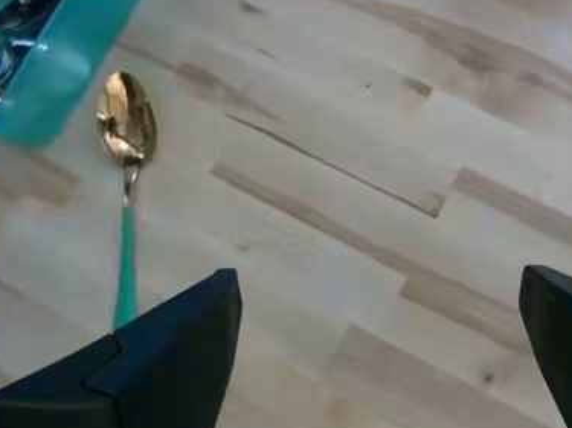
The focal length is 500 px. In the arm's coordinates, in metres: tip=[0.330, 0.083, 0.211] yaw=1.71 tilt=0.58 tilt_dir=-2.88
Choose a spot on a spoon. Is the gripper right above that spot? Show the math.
Spoon: pixel (125, 114)
Going straight down, the gripper lands at: (387, 312)
Error right in the image ≈ -0.173 m
Error up in the image ≈ 0.128 m
Image right, in the arm's axes = (cos(yaw), sin(yaw)) = (cos(1.71), sin(1.71)) = (-0.139, 0.990)
Image up, in the arm's axes = (-sin(yaw), cos(yaw)) = (-0.990, -0.139)
Move = error right × image right + error up × image up = -0.173 × (-0.139, 0.990) + 0.128 × (-0.990, -0.139) = (-0.103, -0.189) m
Target = tip + move = (0.330, 0.083) + (-0.103, -0.189) = (0.227, -0.106) m
Length of the move = √((-0.103)² + (-0.189)²) = 0.215 m
Lined up (within 0.02 m)? 0.215 ≥ 0.02, so no
